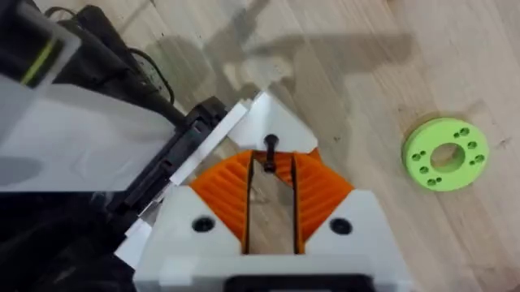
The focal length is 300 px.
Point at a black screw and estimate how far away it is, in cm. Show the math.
Position in the image: (271, 139)
Opposite edges: (270, 172), (271, 134)
Size in pixels = sqrt((271 - 270)^2 + (172 - 134)^2) = 38 px
True size ≈ 2.6 cm
Depth = focal length * true size / size in pixels = 300 * 2.6 / 38 = 20.5 cm
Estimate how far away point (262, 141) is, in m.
0.203
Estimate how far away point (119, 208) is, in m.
0.208
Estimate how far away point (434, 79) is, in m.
0.340
